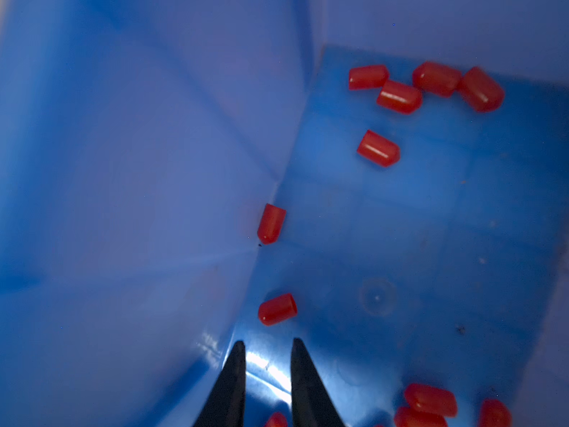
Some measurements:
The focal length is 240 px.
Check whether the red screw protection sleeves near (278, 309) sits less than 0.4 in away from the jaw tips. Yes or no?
no
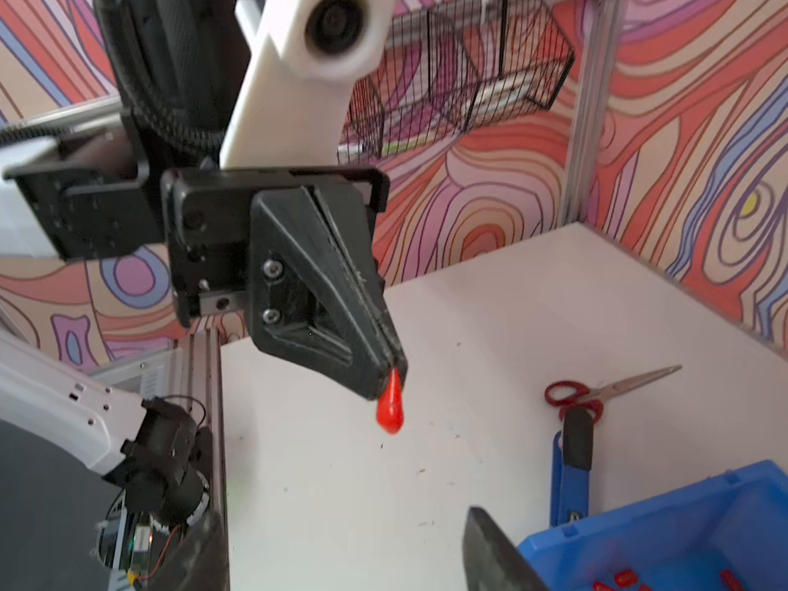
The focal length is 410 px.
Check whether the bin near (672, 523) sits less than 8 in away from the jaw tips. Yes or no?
no
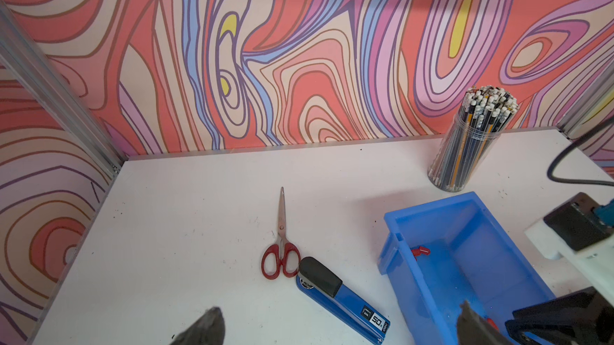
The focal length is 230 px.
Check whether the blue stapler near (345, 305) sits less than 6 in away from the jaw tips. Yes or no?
no
